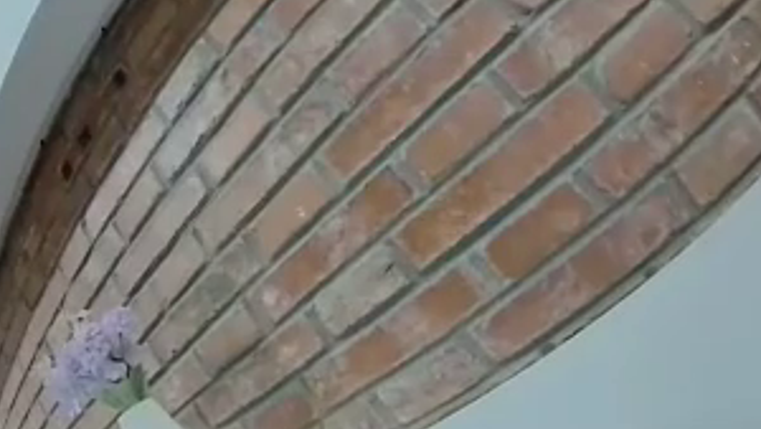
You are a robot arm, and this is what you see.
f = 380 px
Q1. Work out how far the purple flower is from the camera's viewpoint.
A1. About 35.8 centimeters

